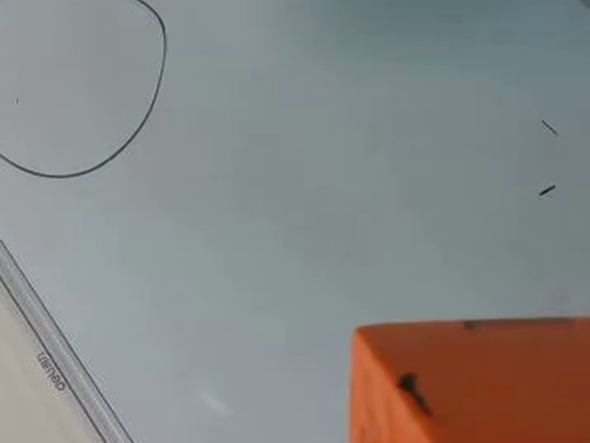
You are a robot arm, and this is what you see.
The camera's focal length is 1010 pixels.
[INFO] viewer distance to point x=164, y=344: 19 in
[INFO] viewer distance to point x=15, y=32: 22 in
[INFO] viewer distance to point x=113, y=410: 18 in
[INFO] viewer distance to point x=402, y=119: 22 in
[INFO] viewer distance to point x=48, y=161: 21 in
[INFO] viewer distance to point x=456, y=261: 20 in
